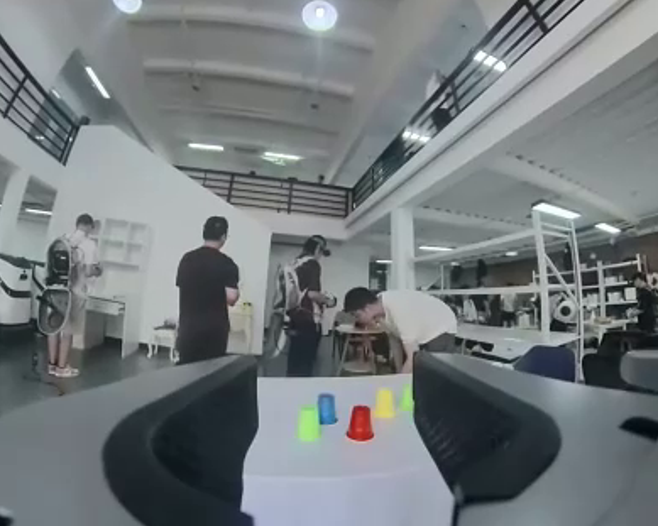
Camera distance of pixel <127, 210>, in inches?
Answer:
138.3 in.
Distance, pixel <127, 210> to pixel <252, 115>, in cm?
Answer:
494.4 cm.
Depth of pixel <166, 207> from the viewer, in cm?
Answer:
372.0 cm.
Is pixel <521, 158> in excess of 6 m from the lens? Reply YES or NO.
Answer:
NO.
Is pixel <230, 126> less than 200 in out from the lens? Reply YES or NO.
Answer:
NO.
